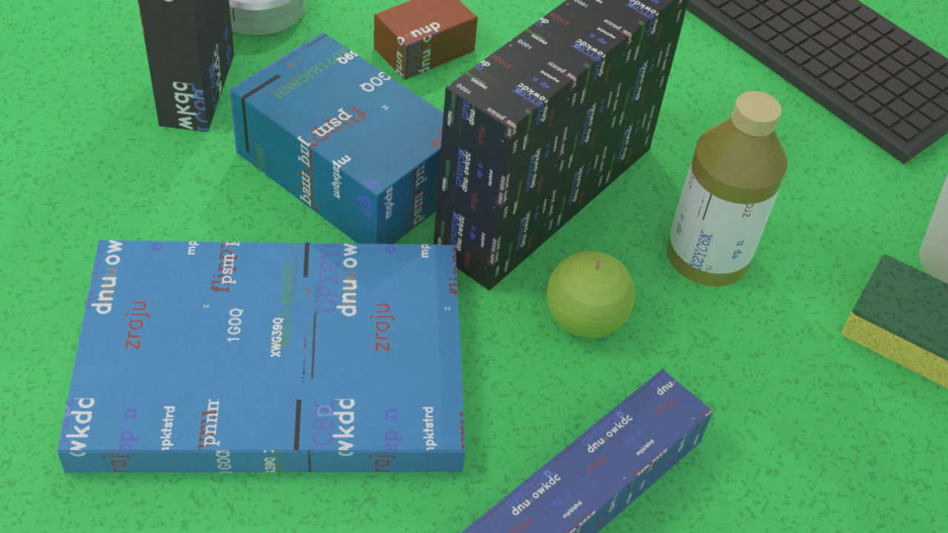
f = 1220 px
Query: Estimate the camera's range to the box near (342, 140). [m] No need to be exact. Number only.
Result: 0.87
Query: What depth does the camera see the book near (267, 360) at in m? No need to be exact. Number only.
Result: 0.80
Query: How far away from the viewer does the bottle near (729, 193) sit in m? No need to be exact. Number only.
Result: 0.83
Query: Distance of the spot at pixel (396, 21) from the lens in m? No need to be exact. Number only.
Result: 1.01
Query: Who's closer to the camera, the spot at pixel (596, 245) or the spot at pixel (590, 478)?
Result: spot at pixel (590, 478)
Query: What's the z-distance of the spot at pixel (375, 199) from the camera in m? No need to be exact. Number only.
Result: 0.85
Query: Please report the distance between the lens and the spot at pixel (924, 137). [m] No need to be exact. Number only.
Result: 1.00
